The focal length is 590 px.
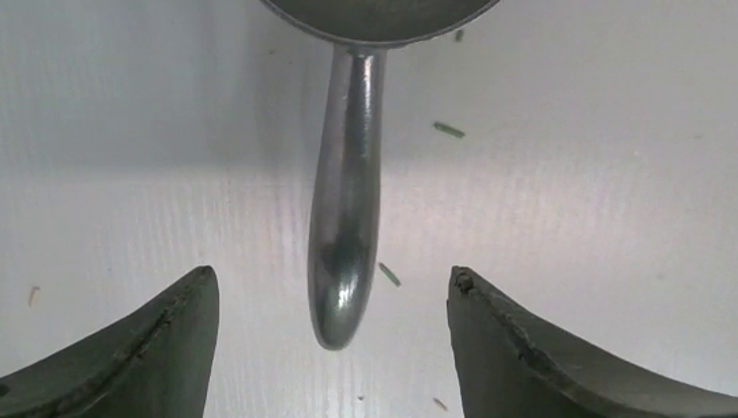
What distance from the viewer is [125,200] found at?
0.623 ft

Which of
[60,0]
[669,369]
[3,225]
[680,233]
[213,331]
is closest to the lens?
[213,331]

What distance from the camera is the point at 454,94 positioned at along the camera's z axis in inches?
7.35

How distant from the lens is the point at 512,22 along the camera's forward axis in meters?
0.180

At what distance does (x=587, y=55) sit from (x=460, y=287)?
3.83 inches

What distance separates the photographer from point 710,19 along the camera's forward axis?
18.5 centimetres

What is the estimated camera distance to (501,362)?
0.325 ft

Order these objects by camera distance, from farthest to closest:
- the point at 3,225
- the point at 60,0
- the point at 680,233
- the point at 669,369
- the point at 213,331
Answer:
the point at 669,369 → the point at 680,233 → the point at 3,225 → the point at 60,0 → the point at 213,331

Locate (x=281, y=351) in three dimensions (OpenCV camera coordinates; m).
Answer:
(-0.033, 0.053, 0.217)

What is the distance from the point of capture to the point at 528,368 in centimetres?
8.6

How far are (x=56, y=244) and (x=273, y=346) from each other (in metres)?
0.084

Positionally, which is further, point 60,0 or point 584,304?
point 584,304

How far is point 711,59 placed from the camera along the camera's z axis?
0.623ft

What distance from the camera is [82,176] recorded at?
185mm

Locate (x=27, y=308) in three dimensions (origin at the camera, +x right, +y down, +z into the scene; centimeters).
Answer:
(-12.2, 3.5, 20.1)

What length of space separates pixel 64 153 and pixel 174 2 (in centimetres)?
6.1

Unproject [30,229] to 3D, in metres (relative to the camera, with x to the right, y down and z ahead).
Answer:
(-0.114, 0.007, 0.190)

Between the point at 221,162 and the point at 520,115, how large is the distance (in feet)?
0.321

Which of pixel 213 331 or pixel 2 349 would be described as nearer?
pixel 213 331

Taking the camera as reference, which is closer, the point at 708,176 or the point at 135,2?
the point at 135,2

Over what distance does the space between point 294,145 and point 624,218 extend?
0.385 ft

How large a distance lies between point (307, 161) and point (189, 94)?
42 millimetres

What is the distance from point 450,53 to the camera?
0.596ft
